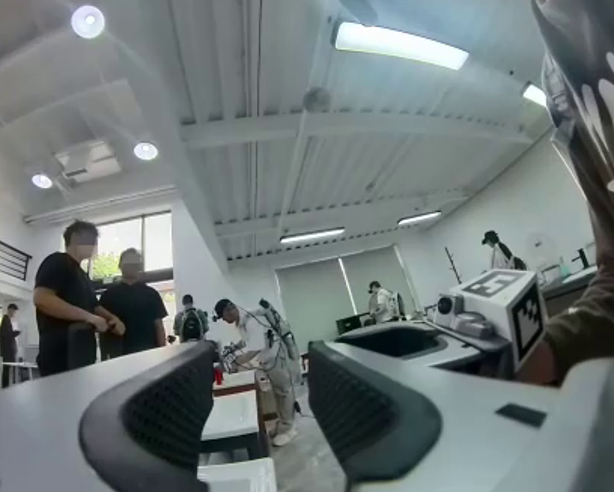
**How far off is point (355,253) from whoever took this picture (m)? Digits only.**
6.0

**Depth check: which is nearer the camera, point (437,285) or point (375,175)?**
point (375,175)

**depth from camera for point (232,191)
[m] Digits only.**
2.7

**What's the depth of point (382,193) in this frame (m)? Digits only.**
3.9

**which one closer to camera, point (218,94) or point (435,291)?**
point (218,94)

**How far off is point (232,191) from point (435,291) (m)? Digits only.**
5.9

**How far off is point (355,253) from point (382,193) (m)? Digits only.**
2.3

